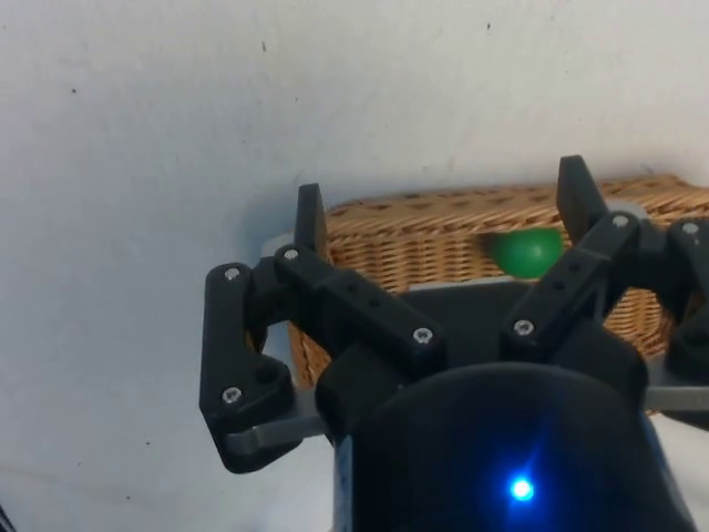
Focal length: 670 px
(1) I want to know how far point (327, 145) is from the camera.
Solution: 42 cm
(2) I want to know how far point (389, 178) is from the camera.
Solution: 44 cm
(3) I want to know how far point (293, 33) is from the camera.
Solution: 38 cm
